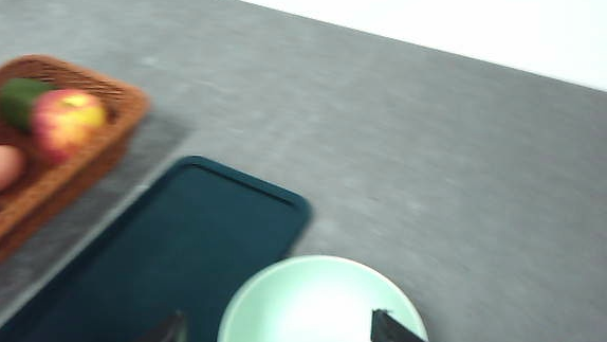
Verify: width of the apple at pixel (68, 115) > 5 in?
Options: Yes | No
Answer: No
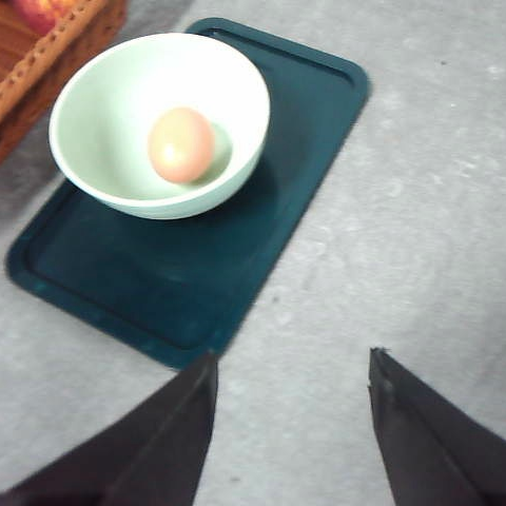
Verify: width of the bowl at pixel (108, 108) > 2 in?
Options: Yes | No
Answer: Yes
